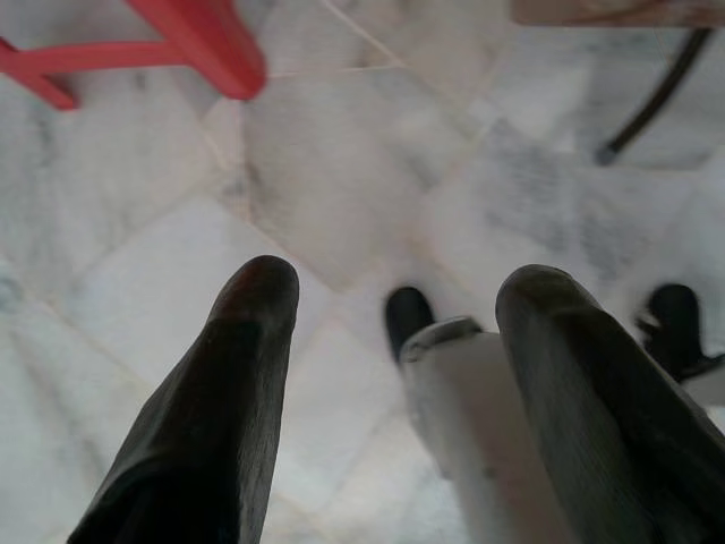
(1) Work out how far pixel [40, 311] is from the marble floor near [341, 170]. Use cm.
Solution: about 51.0 centimetres
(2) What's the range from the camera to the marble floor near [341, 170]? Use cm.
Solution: about 66.6 centimetres
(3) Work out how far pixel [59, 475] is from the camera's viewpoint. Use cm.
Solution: about 71.0 centimetres
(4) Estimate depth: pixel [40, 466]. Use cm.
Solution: about 71.3 centimetres
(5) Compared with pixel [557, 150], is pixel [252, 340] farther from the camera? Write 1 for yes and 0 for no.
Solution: 0
